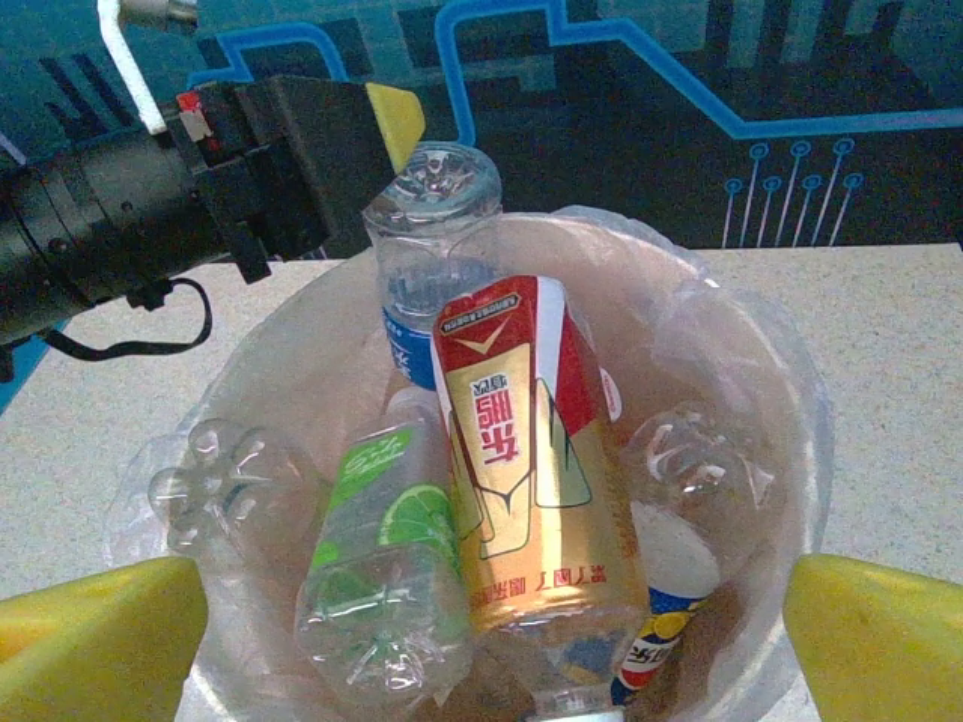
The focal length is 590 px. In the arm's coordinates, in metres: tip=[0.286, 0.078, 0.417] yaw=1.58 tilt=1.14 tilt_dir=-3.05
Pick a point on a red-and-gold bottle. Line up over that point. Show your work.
Red-and-gold bottle: at (519, 450)
Where the gripper would land: (564, 710)
Error right in the image ≈ -0.006 m
Error up in the image ≈ 0.077 m
Image right, in the arm's axes = (cos(yaw), sin(yaw)) = (cos(1.58), sin(1.58)) = (-0.009, 1.000)
Image up, in the arm's axes = (-sin(yaw), cos(yaw)) = (-1.000, -0.009)
Move = error right × image right + error up × image up = -0.006 × (-0.009, 1.000) + 0.077 × (-1.000, -0.009) = (-0.077, -0.007) m
New position = tip + move = (0.286, 0.078) + (-0.077, -0.007) = (0.209, 0.071) m
Distance to move = √((-0.077)² + (-0.007)²) = 0.077 m
Lined up to begin with (within 0.02 m)? 0.077 ≥ 0.02, so no
